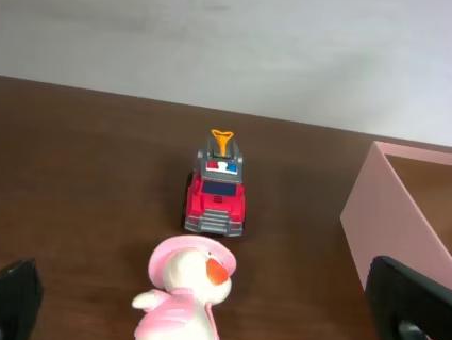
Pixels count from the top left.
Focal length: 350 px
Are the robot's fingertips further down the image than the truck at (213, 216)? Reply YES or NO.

YES.

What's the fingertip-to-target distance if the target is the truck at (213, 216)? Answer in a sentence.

The straight-line distance between the gripper tips and the truck at (213, 216) is 22.6cm.

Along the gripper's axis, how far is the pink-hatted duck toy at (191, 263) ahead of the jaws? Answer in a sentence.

In the gripper's forward direction, the gap from the tips to the pink-hatted duck toy at (191, 263) measures 11.0cm.

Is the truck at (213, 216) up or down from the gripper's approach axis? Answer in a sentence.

In the gripper's frame, pointing straight at the truck at (213, 216) requires the gripper to move down.

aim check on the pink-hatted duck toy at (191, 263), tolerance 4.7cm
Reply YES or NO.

NO

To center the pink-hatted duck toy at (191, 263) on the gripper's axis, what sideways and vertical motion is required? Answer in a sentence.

The alignment correction needed for the pink-hatted duck toy at (191, 263) in gripper coordinates is 0.9cm left and 10.1cm down.

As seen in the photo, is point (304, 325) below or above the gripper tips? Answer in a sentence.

In the photo, point (304, 325) is below the gripper tips.

